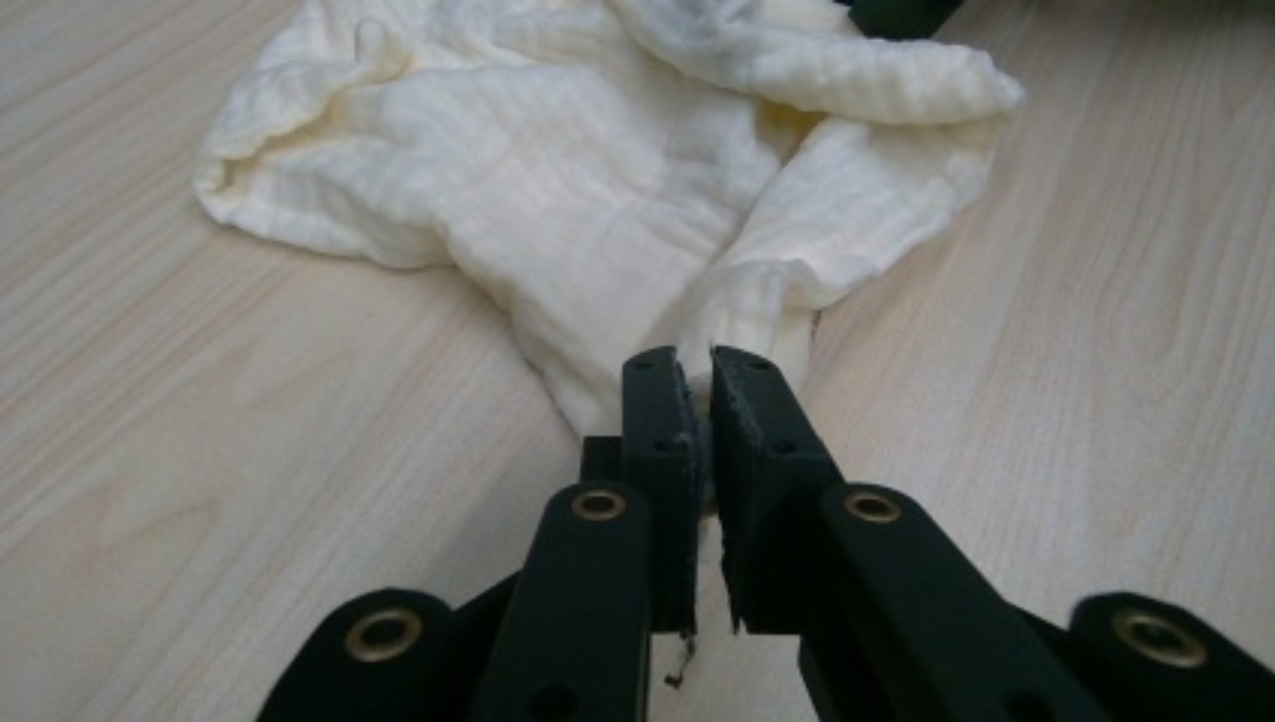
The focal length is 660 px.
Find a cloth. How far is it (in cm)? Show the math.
Location: (666, 160)
Opposite edges: (215, 216), (951, 216)
Span in pixels = 951 - 215 = 736 px
True span ≈ 19.3 cm
Depth = focal length × true span / span in pixels = 660 × 19.3 / 736 = 17.3 cm
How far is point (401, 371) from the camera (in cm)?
15.4
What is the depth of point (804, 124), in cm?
18.7
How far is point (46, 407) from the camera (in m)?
0.146
